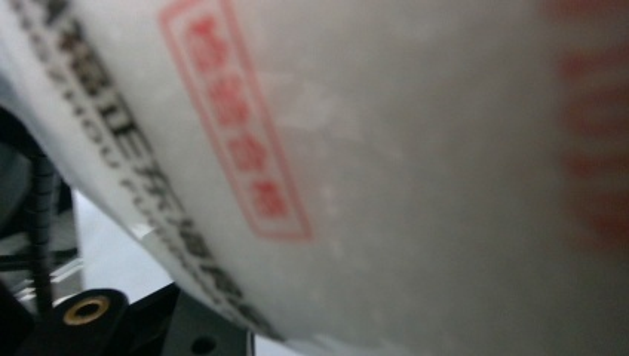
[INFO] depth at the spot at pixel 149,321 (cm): 7.3
